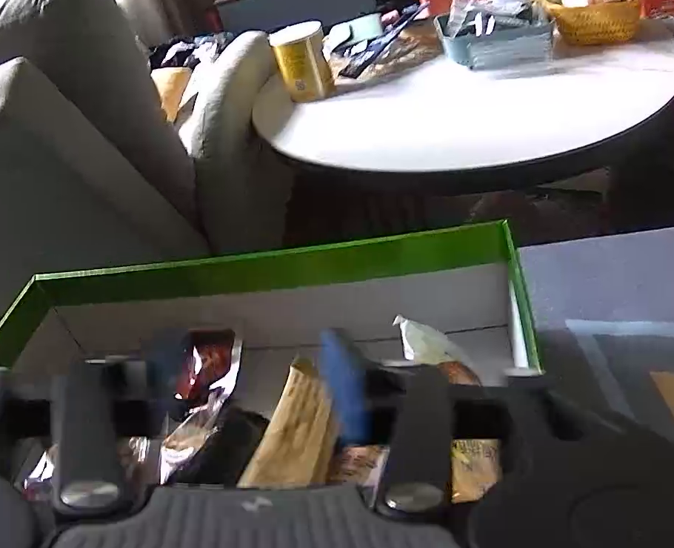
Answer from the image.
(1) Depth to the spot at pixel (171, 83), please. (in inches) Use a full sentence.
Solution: The spot at pixel (171, 83) is at a depth of 41.9 in.
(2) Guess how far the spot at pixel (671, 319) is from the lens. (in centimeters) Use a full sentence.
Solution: The spot at pixel (671, 319) has a depth from the camera of 25.6 cm.
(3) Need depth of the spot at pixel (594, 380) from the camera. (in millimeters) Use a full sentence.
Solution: The estimated depth of the spot at pixel (594, 380) from the camera is 245 mm.
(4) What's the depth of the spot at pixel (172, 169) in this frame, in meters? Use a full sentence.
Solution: The spot at pixel (172, 169) lies at roughly 0.682 m from the camera.
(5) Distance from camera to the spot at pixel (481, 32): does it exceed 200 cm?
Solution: nope
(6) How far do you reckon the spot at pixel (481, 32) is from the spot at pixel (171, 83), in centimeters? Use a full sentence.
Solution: The straight-line distance between the spot at pixel (481, 32) and the spot at pixel (171, 83) is 64.5 cm.
